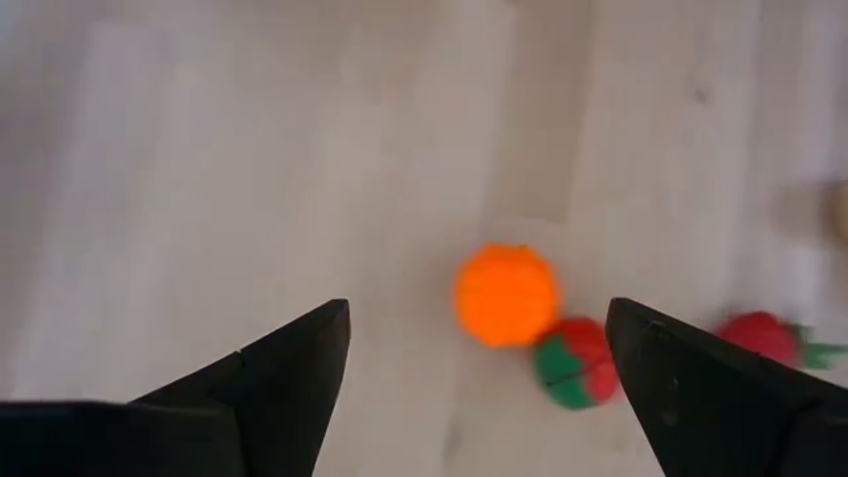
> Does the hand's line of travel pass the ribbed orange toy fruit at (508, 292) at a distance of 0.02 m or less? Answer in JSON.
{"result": false}
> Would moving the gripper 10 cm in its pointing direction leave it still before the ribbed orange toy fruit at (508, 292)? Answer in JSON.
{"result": false}
